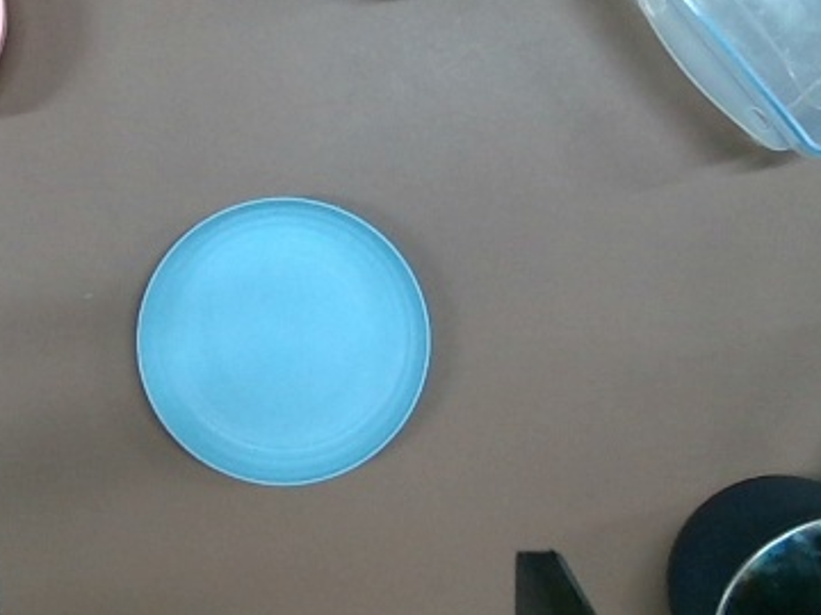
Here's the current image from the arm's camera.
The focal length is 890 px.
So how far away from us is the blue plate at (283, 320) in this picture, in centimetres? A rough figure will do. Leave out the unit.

62

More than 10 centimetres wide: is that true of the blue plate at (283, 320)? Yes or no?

Yes

